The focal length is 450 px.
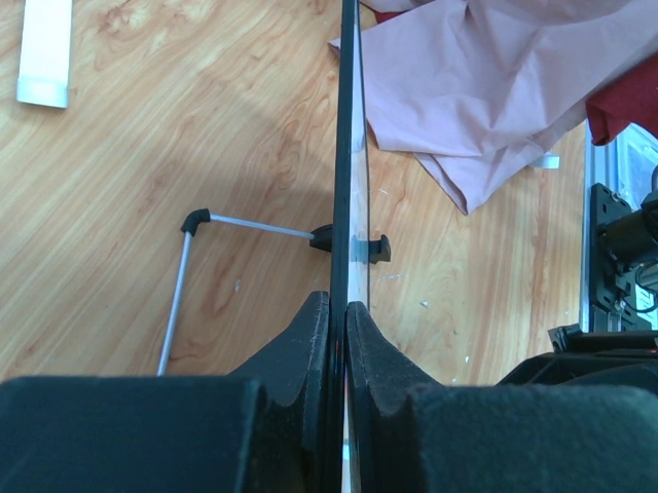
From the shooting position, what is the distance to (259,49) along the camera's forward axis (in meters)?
0.443

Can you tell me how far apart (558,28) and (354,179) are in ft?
1.193

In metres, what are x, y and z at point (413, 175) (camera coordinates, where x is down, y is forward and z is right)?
(-0.075, 0.466, 0.089)

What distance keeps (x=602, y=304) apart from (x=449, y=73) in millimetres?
320

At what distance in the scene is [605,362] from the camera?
0.212 meters

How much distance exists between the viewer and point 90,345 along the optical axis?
280mm

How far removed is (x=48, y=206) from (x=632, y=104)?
492mm

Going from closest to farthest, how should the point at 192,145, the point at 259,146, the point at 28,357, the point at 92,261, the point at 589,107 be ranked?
the point at 28,357
the point at 92,261
the point at 192,145
the point at 259,146
the point at 589,107

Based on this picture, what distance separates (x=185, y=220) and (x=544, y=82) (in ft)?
1.184

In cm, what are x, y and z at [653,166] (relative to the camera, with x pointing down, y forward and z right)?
(-13.3, 72.2, 54.2)

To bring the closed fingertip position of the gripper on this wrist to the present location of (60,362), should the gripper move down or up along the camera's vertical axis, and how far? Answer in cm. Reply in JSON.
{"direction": "down", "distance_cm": 5.0}

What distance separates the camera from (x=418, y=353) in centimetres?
38.1

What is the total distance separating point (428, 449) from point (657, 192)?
602 millimetres

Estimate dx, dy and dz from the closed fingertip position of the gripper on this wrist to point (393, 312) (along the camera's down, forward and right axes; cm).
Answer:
(3.8, 23.7, 5.3)

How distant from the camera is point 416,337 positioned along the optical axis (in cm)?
38.7

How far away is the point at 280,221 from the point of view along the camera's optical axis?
0.375 metres

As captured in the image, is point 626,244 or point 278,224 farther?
point 626,244

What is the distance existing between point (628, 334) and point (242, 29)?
420mm

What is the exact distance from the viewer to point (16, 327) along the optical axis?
267 mm

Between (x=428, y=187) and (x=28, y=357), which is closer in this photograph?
(x=28, y=357)

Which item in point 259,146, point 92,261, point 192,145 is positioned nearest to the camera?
point 92,261

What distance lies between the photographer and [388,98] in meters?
0.478

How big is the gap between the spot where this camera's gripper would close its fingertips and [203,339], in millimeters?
190

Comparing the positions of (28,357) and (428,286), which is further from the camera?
(428,286)

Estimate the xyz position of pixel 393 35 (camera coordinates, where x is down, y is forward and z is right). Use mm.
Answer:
(-240, 504, 73)

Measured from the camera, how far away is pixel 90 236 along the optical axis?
306 millimetres

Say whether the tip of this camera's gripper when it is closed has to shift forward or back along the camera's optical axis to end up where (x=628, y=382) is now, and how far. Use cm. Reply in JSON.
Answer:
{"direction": "forward", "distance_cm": 3.8}
